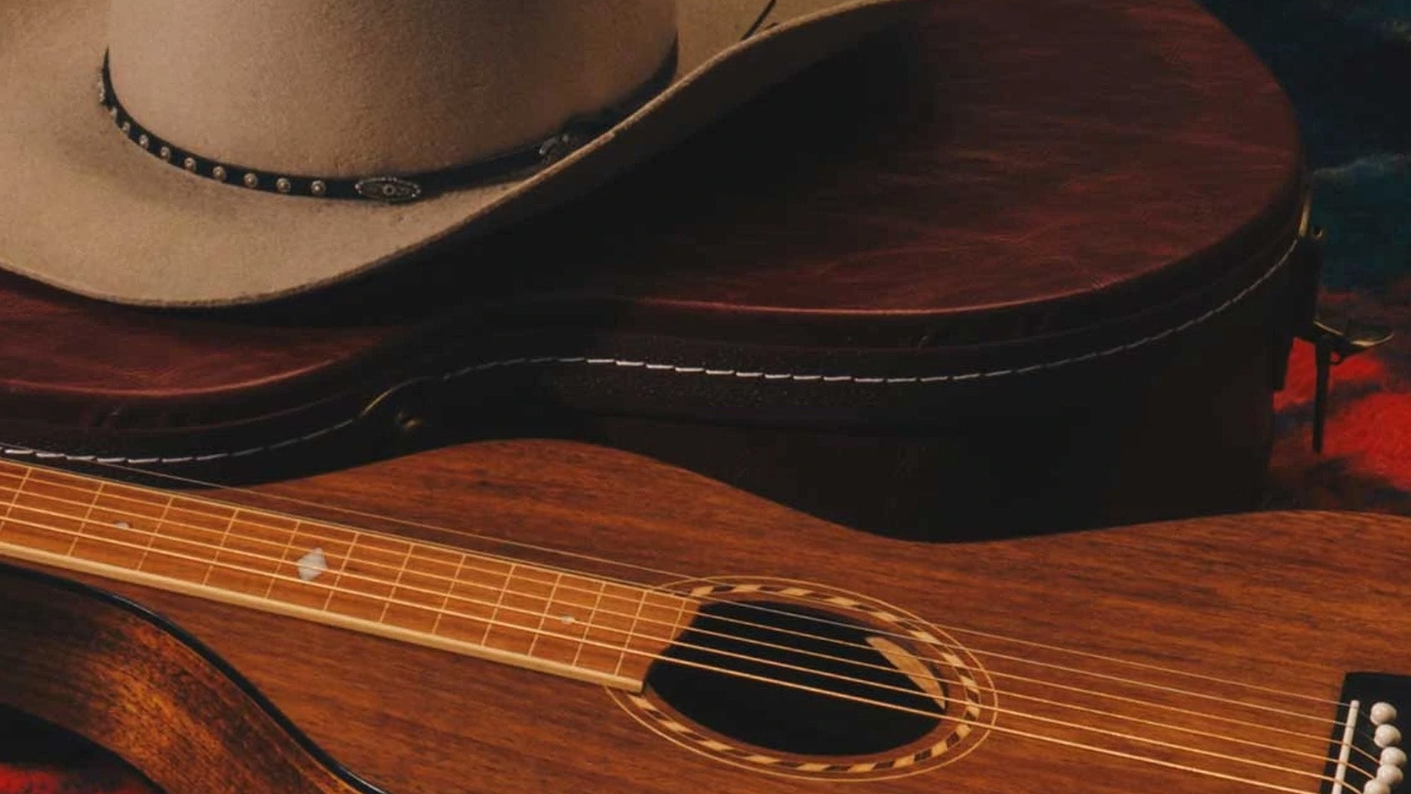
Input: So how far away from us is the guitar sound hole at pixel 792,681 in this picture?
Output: 91.6 centimeters
